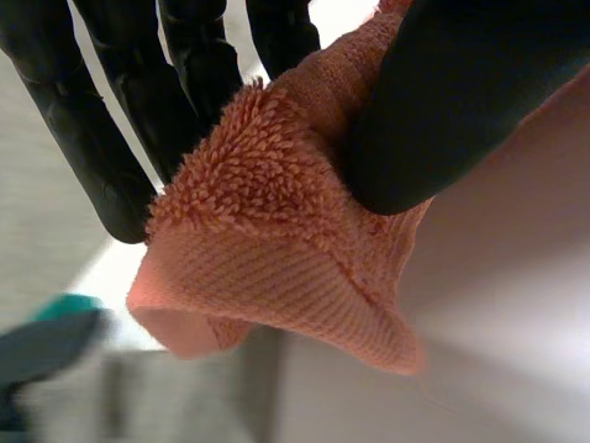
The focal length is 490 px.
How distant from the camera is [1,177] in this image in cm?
59.4

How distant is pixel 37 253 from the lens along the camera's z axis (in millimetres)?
628

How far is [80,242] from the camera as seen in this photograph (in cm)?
66.0

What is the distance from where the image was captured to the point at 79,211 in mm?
653

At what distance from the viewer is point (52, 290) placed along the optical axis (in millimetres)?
644
